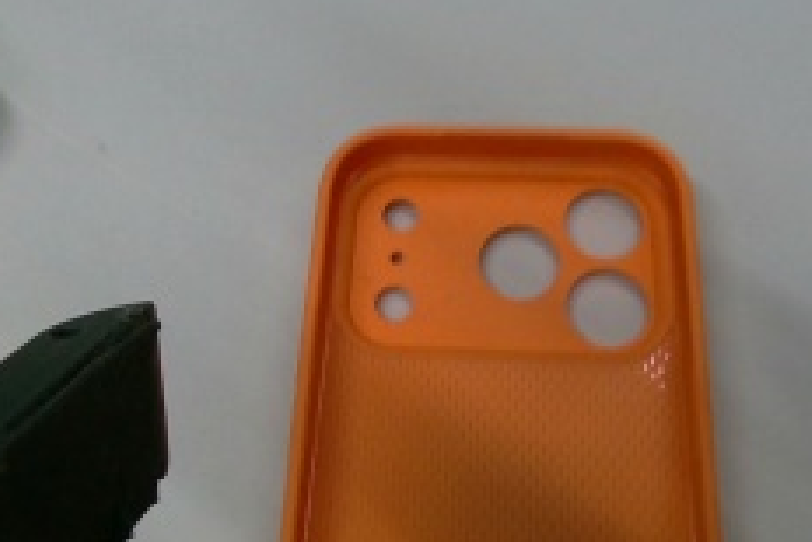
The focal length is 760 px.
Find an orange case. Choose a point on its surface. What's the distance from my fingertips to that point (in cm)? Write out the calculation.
Where the fingertips would meet: at (503, 320), depth ≈ 11.2 cm
Orange case: at (502, 449), depth ≈ 14.4 cm
Forward = object depth - fingertip depth = 14.4 - 11.2 = 3.2 cm
Right of the fingertips ≈ 0.2 cm
Down from the fingertips ≈ 2.6 cm
Straight-line distance = √(forward² + right² + down²) = √(3.2² + 0.2² + 2.6²) = 4.1 cm
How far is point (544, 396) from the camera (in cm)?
14.8
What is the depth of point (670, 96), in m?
0.18
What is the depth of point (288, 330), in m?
0.16
